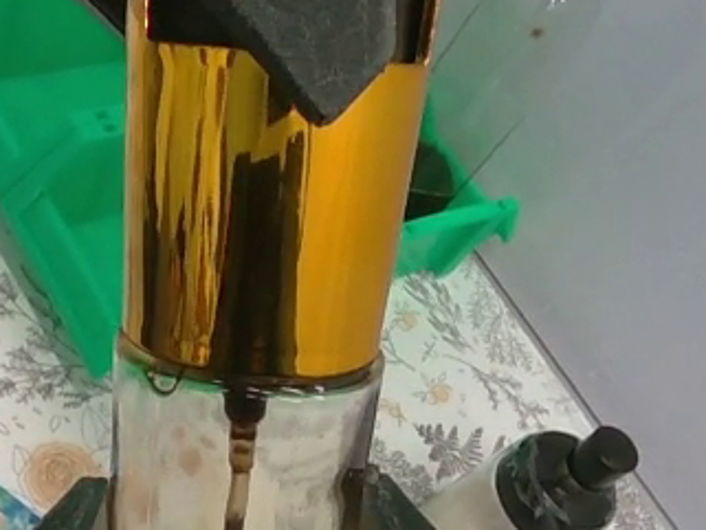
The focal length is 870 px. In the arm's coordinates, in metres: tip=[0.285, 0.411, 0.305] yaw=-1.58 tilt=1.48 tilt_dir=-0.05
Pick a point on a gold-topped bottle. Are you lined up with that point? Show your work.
Gold-topped bottle: pixel (256, 201)
Going straight down, the gripper lands at: (237, 496)
Error right in the image ≈ -0.018 m (as if seen from straight overhead; perspective puts the point's pixel right of the landing spot)
Error up in the image ≈ 0.014 m
Image right, in the arm's axes = (cos(yaw), sin(yaw)) = (cos(-1.58), sin(-1.58)) = (-0.009, -1.000)
Image up, in the arm's axes = (-sin(yaw), cos(yaw)) = (1.000, -0.009)
Move = error right × image right + error up × image up = -0.018 × (-0.009, -1.000) + 0.014 × (1.000, -0.009) = (0.014, 0.018) m
New position = tip + move = (0.285, 0.411) + (0.014, 0.018) = (0.299, 0.429) m
Length of the move = √(0.014² + 0.018²) = 0.023 m
Lined up (within 0.02 m)? 0.023 ≥ 0.02, so no
